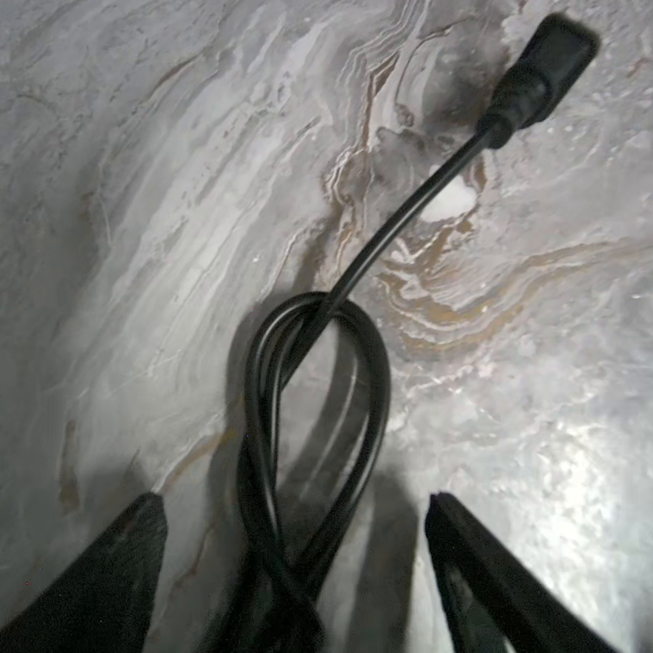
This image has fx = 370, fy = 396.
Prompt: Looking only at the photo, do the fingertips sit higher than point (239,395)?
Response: No

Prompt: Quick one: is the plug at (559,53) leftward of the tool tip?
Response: No

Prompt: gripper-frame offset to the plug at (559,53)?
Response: 0.077 m right, 0.102 m up, 0.067 m forward

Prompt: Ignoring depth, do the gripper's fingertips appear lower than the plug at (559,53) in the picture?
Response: Yes

